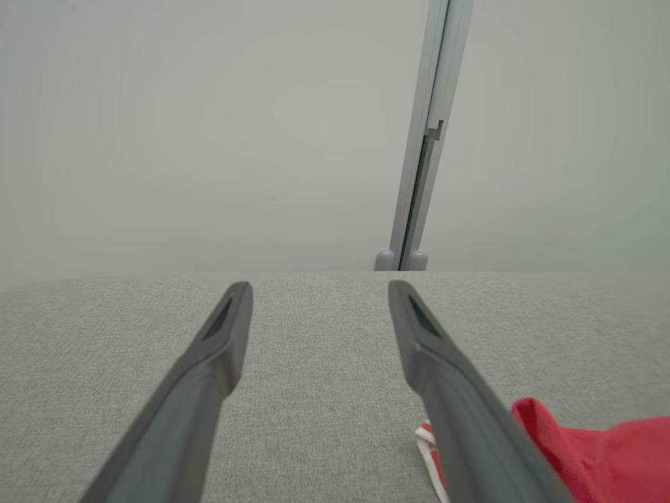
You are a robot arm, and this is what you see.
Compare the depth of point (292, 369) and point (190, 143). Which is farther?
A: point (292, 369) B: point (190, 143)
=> B
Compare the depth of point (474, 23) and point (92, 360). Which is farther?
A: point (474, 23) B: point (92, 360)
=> A
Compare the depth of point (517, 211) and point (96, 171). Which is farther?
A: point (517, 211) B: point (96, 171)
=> A
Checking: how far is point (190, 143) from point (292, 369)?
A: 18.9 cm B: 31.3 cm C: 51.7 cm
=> C
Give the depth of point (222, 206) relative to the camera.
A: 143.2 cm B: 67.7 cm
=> B
